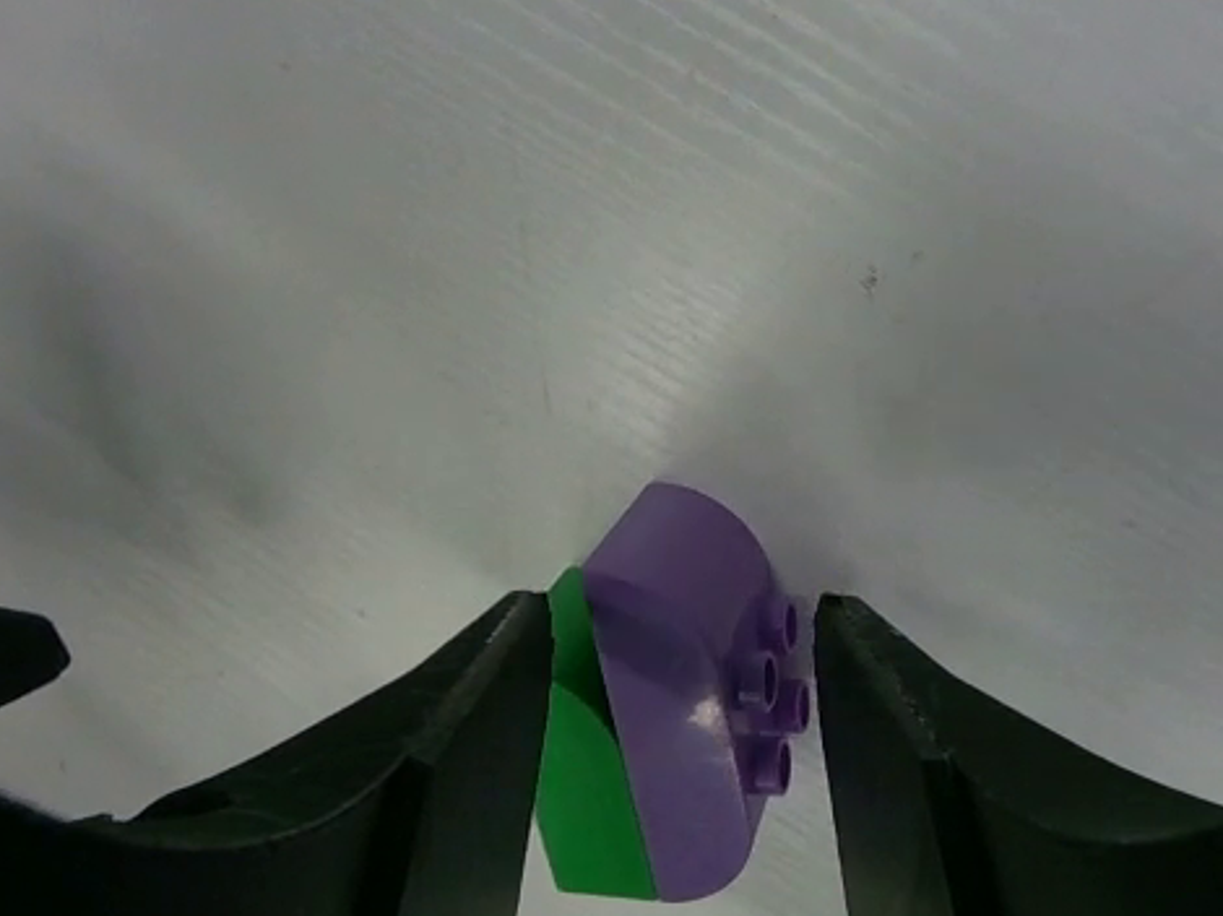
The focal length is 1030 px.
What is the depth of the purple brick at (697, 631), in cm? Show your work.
Actual span ≈ 6.1 cm
Opposite edges: (665, 484), (747, 858)
Apparent span = √((747 - 665)² + (858 - 484)²) = 383 px
Distance from the camera = focal length × actual span / apparent span = 1030 × 6.1 / 383 = 16.4 cm
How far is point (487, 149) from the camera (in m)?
0.16
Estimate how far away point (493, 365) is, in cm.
17.7
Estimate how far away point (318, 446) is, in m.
0.20
